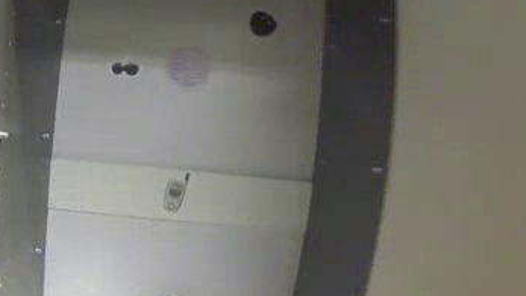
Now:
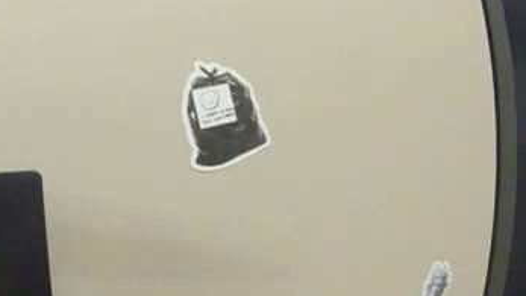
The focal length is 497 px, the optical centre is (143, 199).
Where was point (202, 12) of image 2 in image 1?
moved
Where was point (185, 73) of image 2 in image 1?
moved
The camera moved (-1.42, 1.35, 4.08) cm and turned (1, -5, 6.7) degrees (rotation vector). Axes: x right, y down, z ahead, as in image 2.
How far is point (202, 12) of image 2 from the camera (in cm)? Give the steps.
Match in image 1: it moved, so can't triangulate
Depth by eye ≈ 25.0 cm
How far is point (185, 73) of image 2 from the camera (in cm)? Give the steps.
Match in image 1: it moved, so can't triangulate
Depth by eye ≈ 25.2 cm
